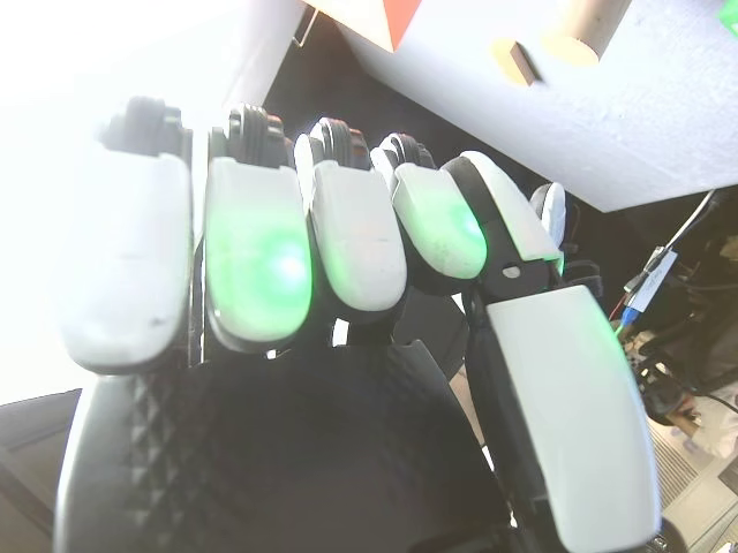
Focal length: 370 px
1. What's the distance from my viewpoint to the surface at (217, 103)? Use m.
0.492 metres from the camera.
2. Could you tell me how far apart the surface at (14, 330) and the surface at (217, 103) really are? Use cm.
Approximately 36.8 centimetres.
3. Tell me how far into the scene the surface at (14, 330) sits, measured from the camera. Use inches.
I'd estimate 14.8 inches.
